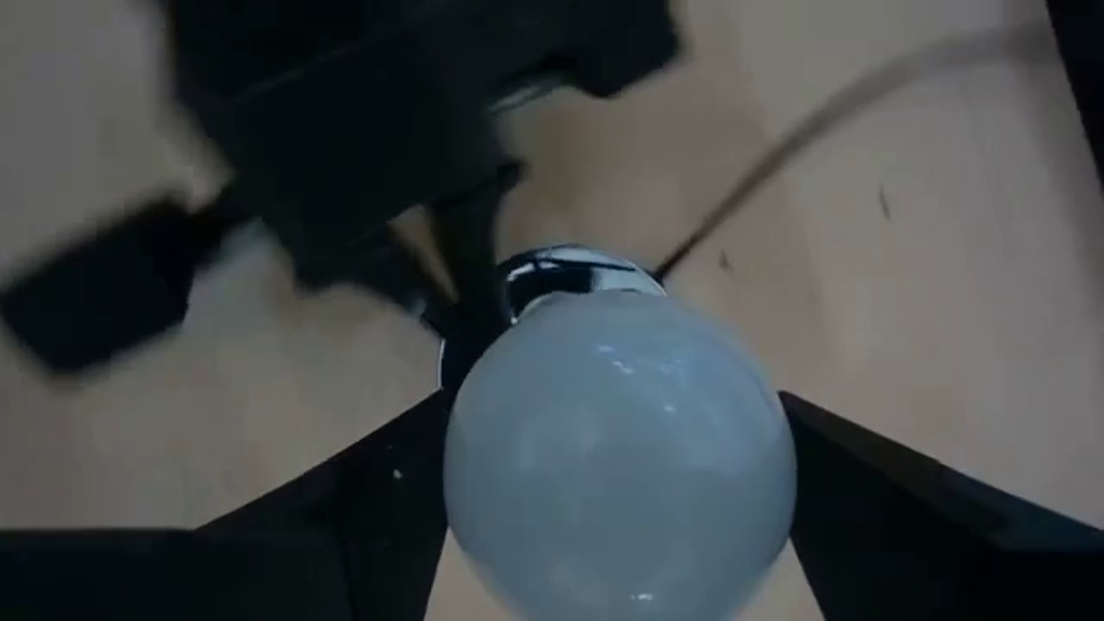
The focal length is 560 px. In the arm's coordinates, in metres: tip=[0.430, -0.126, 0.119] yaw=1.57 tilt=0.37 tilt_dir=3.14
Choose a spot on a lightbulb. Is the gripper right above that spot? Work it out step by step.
Lightbulb: at (616, 452)
Spot straight below the gripper: (613, 408)
Offset right in the image ≈ -0.002 m
Offset up in the image ≈ -0.003 m
Image right, in the arm's axes = (cos(yaw), sin(yaw)) = (cos(1.57), sin(1.57)) = (0.001, 1.000)
Image up, in the arm's axes = (-sin(yaw), cos(yaw)) = (-1.000, 0.001)
Move = offset right * image right + offset up * image up = -0.002 * (0.001, 1.000) + (-0.003) * (-1.000, 0.001) = (0.003, -0.002) m
New position = tip + move = (0.430, -0.126) + (0.003, -0.002) = (0.433, -0.128) m
Distance to move = sqrt(0.003^2 + (-0.002)^2) = 0.004 m
Lined up (within 0.02 m)? 0.004 < 0.02, so yes
